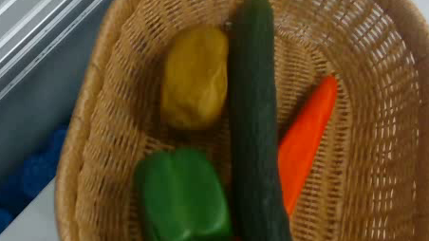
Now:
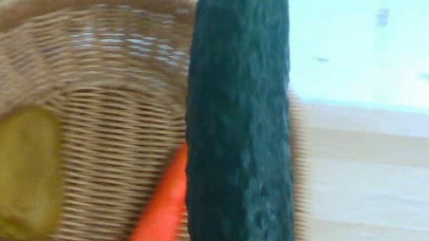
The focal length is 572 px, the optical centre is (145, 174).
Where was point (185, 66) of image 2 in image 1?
[328, 22]
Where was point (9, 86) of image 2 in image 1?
[182, 18]
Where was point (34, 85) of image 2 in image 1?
[200, 22]
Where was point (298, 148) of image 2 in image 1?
out of view
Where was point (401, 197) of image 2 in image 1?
out of view
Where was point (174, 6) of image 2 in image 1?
out of view
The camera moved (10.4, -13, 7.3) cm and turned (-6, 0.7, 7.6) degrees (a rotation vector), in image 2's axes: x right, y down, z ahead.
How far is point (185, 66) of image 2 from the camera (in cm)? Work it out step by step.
Same point in image 1: (328, 22)
Lens distortion: small
Corrected for the turn = (328, 22) rotated by (6, -0.7, -7.6) degrees = (300, -67)
Parallax in y = -67 − 66 = -133 px
Pixels from centre = -67 − 174 = -241 px
Depth = (focal length × move down − pixels from centre × move ahead) ÷ parallax = (572 × (-13) − (-241) × 7.3) ÷ (-133) = (-7436 − (-1759.3)) ÷ (-133) = -5676.7 ÷ (-133) = 42.7 cm
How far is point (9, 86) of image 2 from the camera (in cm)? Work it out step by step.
Same point in image 1: (182, 18)
Lens distortion: small
Corrected for the turn = (182, 18) rotated by (6, -0.7, -7.6) degrees = (150, -51)
Parallax in x = 150 − 9 = 141 px
Pixels from centre = 150 − 145 = 5 px
Depth = (focal length × move right − pixels from centre × move ahead) ÷ parallax = (572 × 10.4 − 5 × 7.3) ÷ 141 = (5948.8 − 36.5) ÷ 141 = 5912.3 ÷ 141 = 41.9 cm
